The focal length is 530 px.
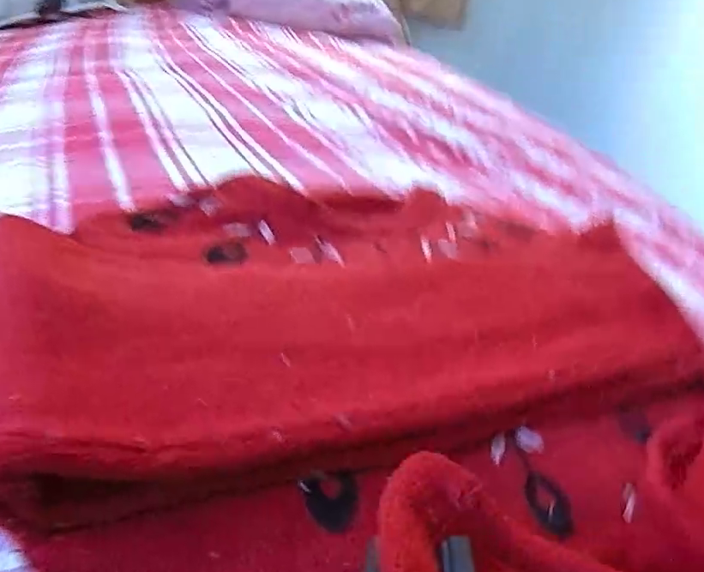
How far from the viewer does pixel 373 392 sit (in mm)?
190

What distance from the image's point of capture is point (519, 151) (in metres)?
0.697

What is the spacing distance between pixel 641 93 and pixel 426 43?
0.857m

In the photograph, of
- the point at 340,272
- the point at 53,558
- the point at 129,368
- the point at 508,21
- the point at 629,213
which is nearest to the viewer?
the point at 53,558

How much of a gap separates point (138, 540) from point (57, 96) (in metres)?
0.532

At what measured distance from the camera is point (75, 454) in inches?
4.81

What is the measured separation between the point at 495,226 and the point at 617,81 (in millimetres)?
1827

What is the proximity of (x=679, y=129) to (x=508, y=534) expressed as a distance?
74.61 inches

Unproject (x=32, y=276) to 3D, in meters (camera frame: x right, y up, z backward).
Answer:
(-0.125, 0.012, -0.179)

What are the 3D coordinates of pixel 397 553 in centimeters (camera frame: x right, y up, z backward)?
(0.8, -5.3, -9.5)

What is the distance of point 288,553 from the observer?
142mm

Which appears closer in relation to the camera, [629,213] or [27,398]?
[27,398]

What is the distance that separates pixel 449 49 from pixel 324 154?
1.862 m

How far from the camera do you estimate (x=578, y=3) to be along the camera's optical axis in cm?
189.8

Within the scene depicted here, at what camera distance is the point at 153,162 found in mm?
380

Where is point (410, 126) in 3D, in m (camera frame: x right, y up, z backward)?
(0.065, 0.198, -0.624)

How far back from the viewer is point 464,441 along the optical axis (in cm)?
19.3

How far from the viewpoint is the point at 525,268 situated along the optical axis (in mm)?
308

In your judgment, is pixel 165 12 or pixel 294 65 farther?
pixel 165 12

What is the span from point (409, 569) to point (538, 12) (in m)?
2.500

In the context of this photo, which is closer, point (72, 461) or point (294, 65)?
point (72, 461)

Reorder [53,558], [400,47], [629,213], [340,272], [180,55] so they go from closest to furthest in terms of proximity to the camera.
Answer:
[53,558], [340,272], [629,213], [180,55], [400,47]

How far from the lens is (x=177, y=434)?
14.8 centimetres
